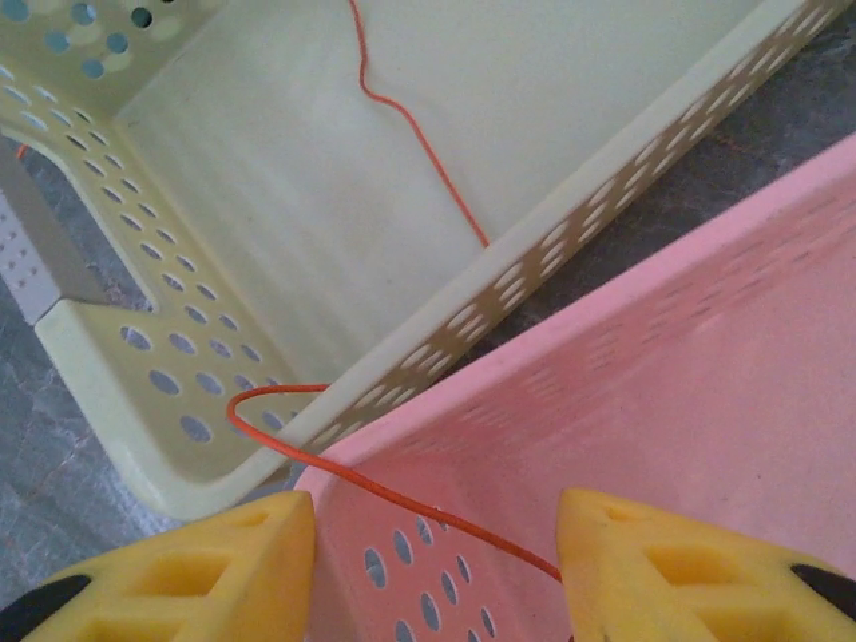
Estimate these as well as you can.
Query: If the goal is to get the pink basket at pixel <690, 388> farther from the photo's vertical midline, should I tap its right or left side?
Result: left
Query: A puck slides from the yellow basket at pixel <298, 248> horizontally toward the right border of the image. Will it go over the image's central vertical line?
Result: yes
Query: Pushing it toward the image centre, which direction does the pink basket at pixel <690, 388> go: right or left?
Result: left
